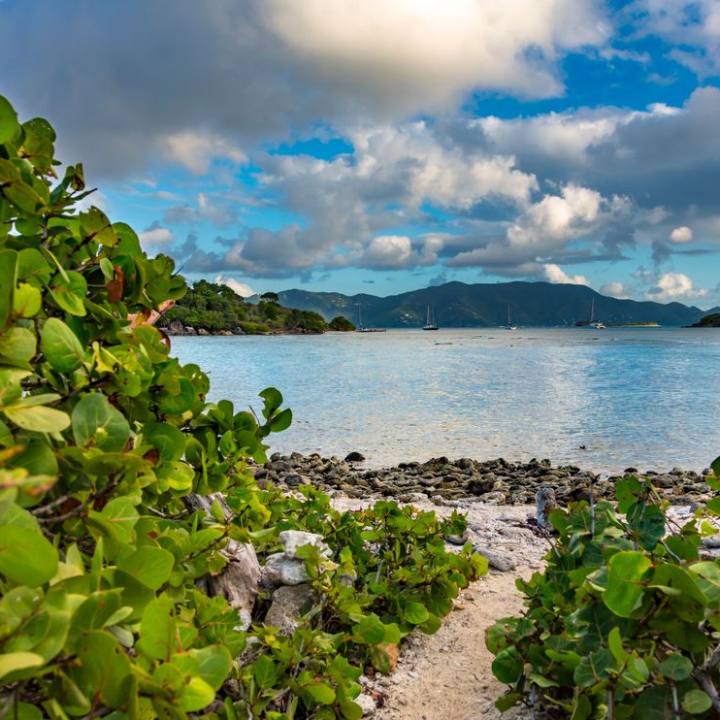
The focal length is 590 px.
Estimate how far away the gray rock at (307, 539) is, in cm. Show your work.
Edges: (278, 535), (332, 553)
Physical size ≈ 40.6 cm
Size in the image = √((332 − 278)² + (553 − 535)²) = 57 px
Depth = focal length × physical size / size in the image = 590 × 40.6 / 57 = 420.2 cm
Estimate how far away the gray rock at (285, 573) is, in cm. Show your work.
Edges: (260, 571), (307, 571)
Physical size ≈ 31.7 cm
Size in the image = 307 − 260 = 47 px
Depth = focal length × physical size / size in the image = 590 × 31.7 / 47 = 397.9 cm
